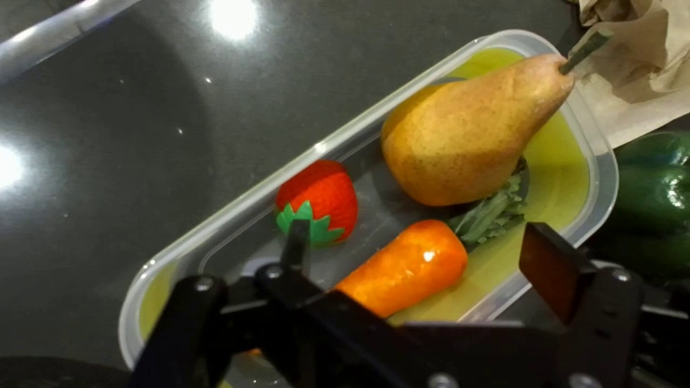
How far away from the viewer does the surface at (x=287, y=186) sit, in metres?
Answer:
Approximately 0.192 m.
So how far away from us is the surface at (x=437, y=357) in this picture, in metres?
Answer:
I'd say 0.076 m.
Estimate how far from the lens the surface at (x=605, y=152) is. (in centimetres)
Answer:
The depth is 19.9 cm.
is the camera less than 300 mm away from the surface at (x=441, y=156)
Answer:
Yes.
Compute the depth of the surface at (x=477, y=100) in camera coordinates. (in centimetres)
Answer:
The camera is 16.8 cm from the surface at (x=477, y=100).
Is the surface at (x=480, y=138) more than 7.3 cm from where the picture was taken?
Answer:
Yes.
